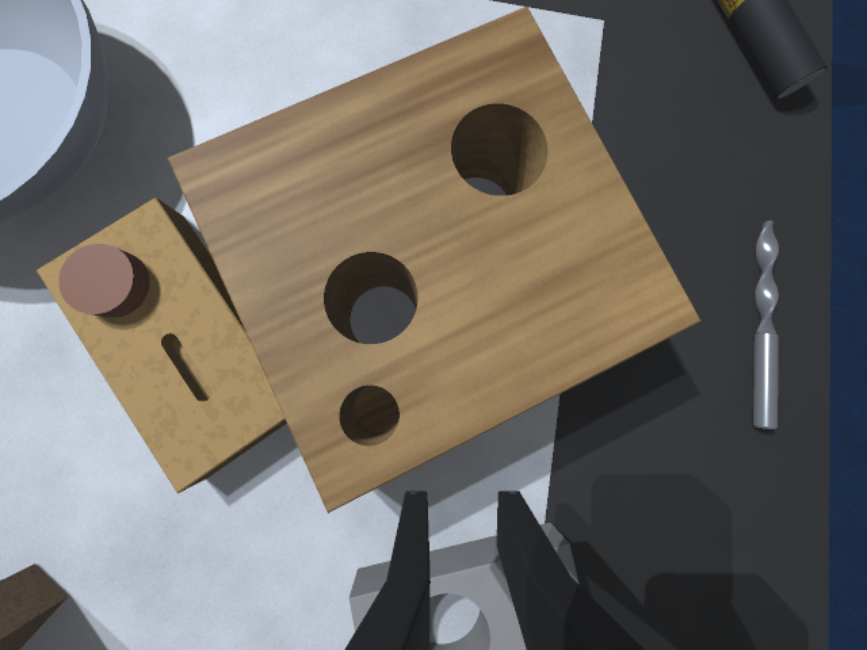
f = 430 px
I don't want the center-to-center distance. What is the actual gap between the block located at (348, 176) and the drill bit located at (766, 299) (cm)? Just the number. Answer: 5
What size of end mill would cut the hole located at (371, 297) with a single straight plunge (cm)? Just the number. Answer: 3
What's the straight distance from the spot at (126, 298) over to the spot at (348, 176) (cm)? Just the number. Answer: 8
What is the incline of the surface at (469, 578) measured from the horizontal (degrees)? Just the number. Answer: 1
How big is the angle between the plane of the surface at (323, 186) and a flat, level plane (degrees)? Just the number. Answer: 0
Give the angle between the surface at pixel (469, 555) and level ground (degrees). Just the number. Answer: 90
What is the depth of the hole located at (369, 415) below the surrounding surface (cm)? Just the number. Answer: 3
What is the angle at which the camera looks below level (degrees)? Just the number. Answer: 83
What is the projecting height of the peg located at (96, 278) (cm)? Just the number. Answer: 1
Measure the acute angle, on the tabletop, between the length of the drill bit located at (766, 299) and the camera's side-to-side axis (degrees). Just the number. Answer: 84
